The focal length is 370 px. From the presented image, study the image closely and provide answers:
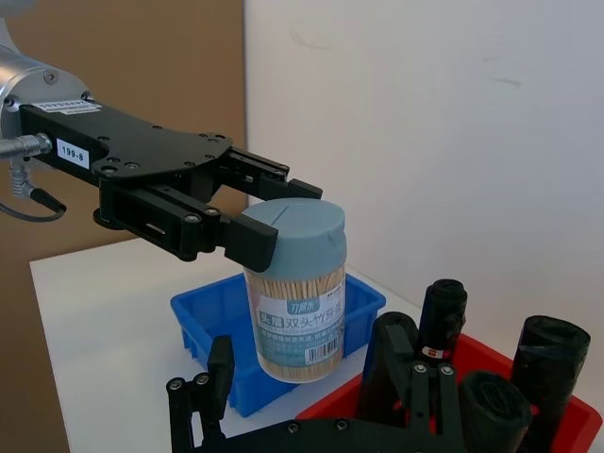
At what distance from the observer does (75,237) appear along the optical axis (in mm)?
736

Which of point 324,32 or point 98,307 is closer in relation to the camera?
point 98,307

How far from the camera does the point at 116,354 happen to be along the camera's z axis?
1.595ft

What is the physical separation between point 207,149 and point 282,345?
0.11m

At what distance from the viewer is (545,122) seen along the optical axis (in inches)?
16.09

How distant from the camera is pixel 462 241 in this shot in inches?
20.45

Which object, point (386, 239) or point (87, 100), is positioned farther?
point (386, 239)

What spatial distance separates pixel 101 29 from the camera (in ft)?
2.16

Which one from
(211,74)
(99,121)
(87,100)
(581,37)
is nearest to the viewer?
(99,121)

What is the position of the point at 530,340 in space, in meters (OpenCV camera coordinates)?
(0.192, 0.094, 0.307)

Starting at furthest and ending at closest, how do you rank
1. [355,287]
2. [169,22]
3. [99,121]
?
1. [169,22]
2. [355,287]
3. [99,121]

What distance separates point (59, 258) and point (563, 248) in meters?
0.82

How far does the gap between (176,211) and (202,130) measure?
0.74m

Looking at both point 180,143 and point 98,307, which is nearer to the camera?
point 180,143

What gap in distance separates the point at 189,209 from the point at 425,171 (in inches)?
18.10

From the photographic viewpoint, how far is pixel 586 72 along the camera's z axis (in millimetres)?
371

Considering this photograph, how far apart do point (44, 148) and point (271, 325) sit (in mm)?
139

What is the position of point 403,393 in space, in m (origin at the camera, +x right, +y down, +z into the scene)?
(0.039, 0.062, 0.138)

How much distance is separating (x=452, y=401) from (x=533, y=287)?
1.328ft

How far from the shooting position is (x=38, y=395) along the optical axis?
2.662ft

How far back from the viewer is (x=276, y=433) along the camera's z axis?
114 millimetres

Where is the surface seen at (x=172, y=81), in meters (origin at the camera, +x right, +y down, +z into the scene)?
(-0.263, -0.298, 0.758)

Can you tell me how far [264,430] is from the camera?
115 mm
